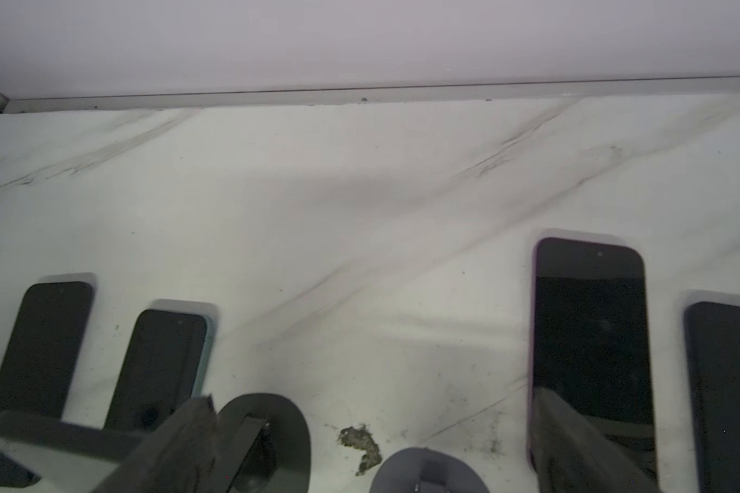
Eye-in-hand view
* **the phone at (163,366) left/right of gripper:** Left
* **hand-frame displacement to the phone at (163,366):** Left by 16.0 cm, down by 15.4 cm and forward by 14.6 cm
